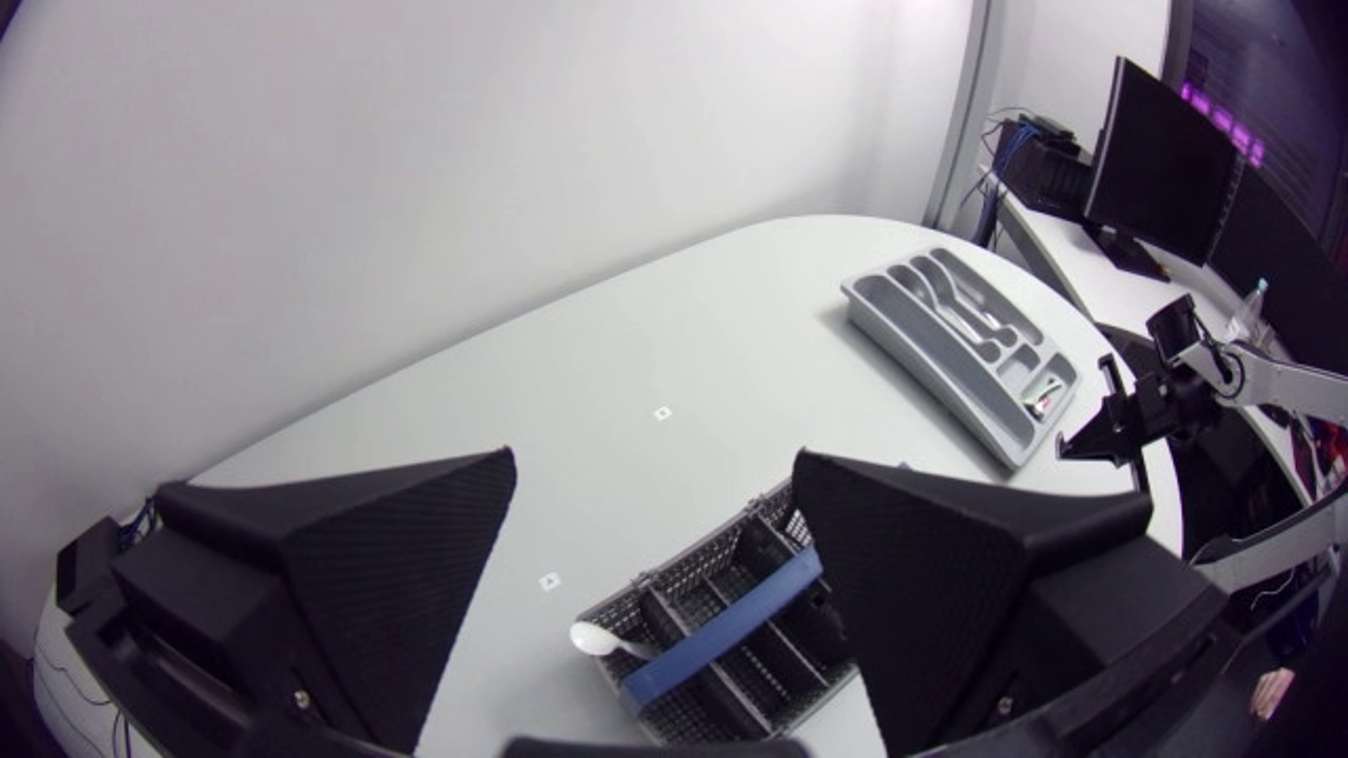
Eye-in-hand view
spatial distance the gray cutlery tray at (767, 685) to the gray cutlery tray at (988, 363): 537 mm
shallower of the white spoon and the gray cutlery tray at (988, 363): the white spoon
